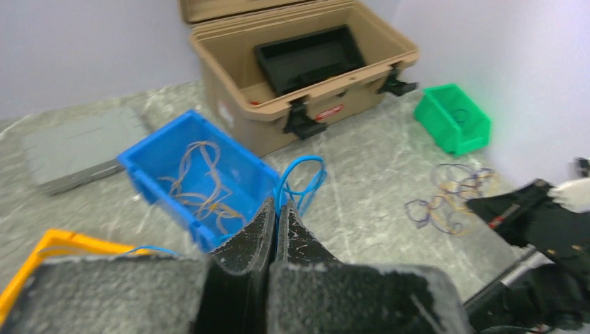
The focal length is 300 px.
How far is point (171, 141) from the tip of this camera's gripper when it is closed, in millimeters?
436

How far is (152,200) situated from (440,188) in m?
0.605

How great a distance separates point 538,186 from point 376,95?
39.8 cm

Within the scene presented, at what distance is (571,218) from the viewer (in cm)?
34.0

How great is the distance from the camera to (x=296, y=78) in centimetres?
70.2

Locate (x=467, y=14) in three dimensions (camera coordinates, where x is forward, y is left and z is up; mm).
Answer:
(725, -422, 376)

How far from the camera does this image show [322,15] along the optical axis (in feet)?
2.326

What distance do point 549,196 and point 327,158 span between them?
387 mm

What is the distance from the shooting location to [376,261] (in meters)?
0.555

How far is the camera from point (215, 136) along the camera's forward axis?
0.525 metres

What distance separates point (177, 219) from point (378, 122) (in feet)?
1.747

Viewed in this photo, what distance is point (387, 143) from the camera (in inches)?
28.81

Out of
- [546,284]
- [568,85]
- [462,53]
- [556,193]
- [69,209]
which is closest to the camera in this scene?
[556,193]

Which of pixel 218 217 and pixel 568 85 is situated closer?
pixel 218 217

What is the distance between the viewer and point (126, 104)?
66.3 cm

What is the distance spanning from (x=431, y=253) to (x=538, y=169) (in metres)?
0.361

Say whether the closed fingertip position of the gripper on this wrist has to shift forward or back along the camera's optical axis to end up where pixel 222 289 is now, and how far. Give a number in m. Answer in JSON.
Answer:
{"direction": "back", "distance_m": 0.107}

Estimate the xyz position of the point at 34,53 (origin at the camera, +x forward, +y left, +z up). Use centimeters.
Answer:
(53.1, 46.5, 20.6)

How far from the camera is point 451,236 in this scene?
24.21 inches

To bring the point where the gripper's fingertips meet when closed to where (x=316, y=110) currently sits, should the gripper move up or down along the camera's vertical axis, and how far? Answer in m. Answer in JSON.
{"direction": "up", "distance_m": 0.137}

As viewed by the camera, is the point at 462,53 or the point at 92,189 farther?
the point at 462,53

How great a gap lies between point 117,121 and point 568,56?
35.06 inches

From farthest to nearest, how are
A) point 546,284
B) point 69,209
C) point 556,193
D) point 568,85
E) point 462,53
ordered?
1. point 462,53
2. point 568,85
3. point 69,209
4. point 546,284
5. point 556,193

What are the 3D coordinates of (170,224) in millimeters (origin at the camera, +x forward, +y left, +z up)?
(528, 217, -98)

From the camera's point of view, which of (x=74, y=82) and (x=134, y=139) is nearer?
(x=134, y=139)

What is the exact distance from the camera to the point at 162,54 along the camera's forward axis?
0.646 metres

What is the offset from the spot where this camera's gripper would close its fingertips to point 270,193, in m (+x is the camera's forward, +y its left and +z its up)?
(0.380, 0.036, -0.025)
